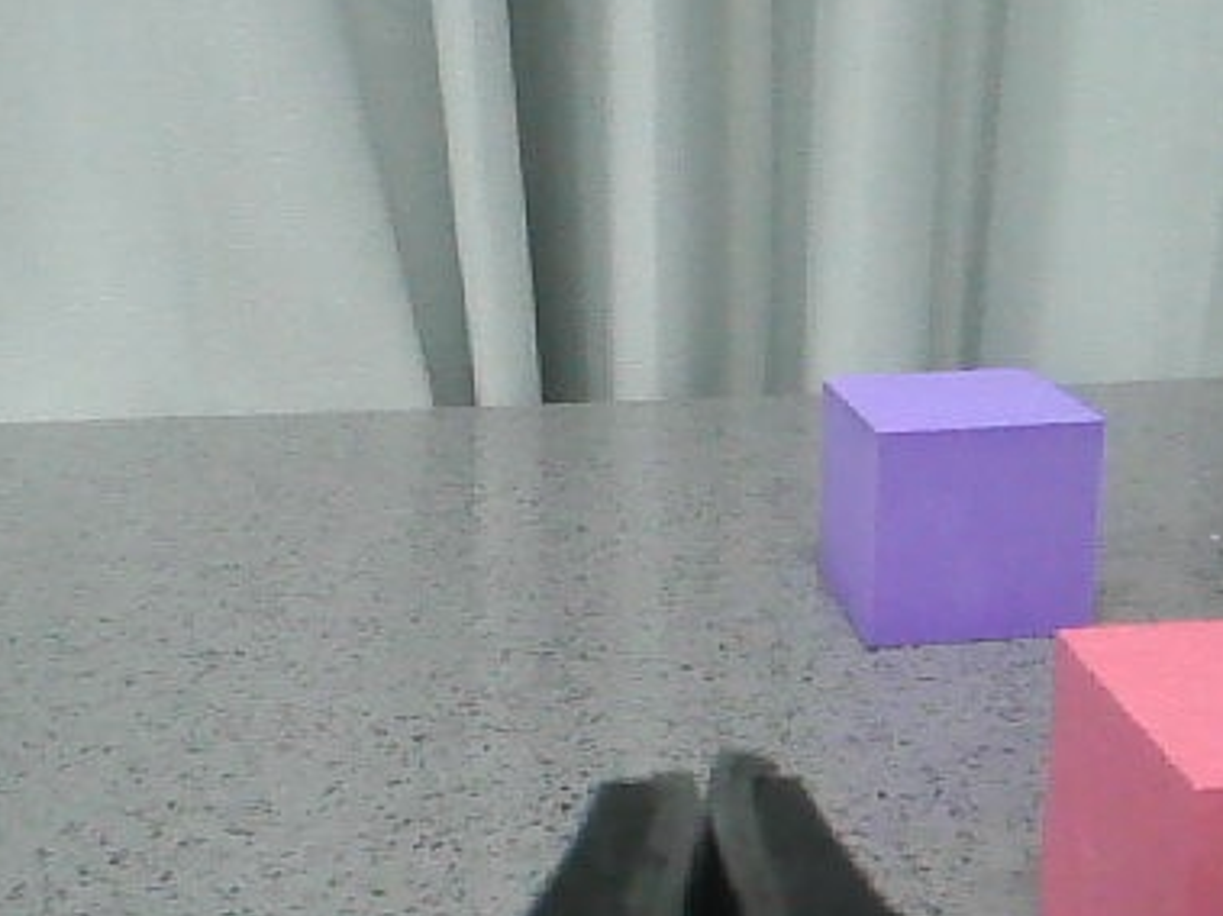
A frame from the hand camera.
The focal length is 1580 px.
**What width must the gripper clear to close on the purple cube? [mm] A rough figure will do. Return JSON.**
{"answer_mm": 76}

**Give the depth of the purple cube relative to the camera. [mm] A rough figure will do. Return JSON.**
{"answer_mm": 402}

